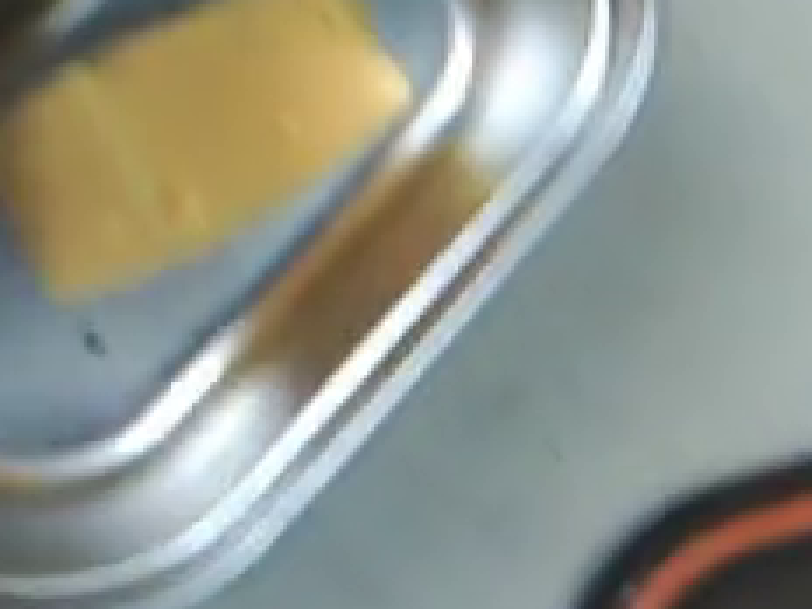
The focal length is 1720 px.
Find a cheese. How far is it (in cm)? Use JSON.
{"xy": [183, 134], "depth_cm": 27.3}
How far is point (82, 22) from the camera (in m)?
0.288
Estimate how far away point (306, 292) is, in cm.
29.9
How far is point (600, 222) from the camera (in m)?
0.325
